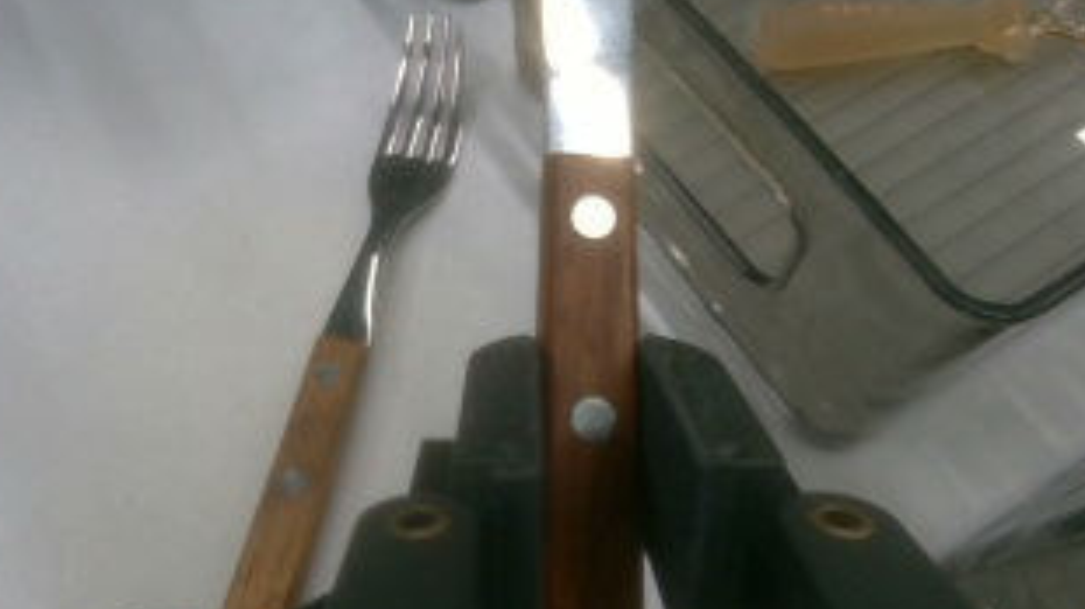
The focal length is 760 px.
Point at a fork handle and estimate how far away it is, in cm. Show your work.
Pixel: (306, 460)
Endpoints: (268, 482), (328, 502)
Span in the image = √((328 - 268)² + (502 - 482)²) = 63 px
True span ≈ 1.5 cm
Depth = focal length × true span / span in the image = 760 × 1.5 / 63 = 18.1 cm
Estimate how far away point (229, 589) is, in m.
0.167
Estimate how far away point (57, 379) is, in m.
0.200
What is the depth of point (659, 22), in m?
0.149
